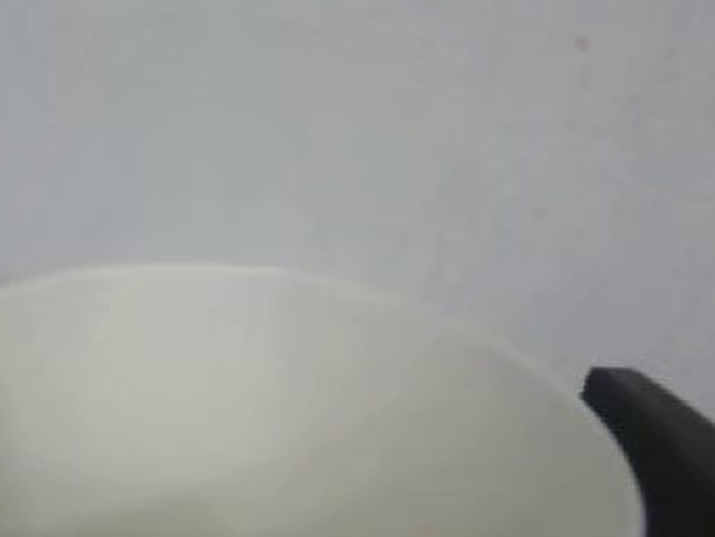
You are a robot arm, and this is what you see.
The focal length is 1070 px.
### the depth at the point at <293, 237>?
5.0 inches

### Camera distance of the point at <349, 115>?
4.9 inches

### Depth of the point at <340, 200> from the viewer?
5.0 inches

### Checking: how far is the point at <264, 123> from my camera right now?
4.9 inches

### I'd like the distance from the camera to the point at <38, 50>.
4.8 inches

### What's the z-distance of the point at <676, 59> from the camera?
4.8 inches

### What is the depth value of the point at <94, 382>?
4.9 inches

